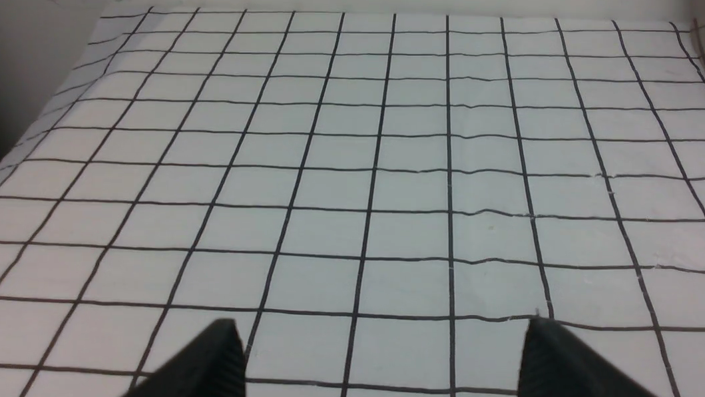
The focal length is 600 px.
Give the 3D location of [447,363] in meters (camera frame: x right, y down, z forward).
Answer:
(0.044, 0.076, 0.274)

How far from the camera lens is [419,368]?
0.27 metres

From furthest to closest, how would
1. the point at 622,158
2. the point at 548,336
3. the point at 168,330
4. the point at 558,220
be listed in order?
the point at 622,158, the point at 558,220, the point at 168,330, the point at 548,336

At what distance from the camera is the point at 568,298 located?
300mm

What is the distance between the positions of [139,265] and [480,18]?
38.5cm

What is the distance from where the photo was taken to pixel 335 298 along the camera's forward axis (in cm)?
30.8

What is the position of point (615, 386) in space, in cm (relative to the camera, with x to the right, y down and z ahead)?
(3.9, 2.8, 8.8)

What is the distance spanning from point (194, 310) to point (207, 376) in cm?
22.4

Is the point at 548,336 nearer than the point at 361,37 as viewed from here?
Yes

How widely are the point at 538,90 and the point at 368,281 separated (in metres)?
0.23

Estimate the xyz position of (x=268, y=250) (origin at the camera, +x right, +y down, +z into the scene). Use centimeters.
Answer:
(-4.7, 2.9, 33.9)

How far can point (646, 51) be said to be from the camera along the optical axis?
494 millimetres

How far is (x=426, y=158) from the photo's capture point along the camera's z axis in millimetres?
398

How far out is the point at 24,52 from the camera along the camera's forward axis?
67.4 centimetres

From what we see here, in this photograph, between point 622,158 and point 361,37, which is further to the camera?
point 361,37

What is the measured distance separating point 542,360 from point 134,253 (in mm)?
285

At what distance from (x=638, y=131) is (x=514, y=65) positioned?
121 millimetres

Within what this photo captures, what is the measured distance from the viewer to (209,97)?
0.47m

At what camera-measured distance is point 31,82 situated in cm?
70.0

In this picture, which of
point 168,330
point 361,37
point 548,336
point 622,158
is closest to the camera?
point 548,336

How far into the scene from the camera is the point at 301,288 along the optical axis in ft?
1.03
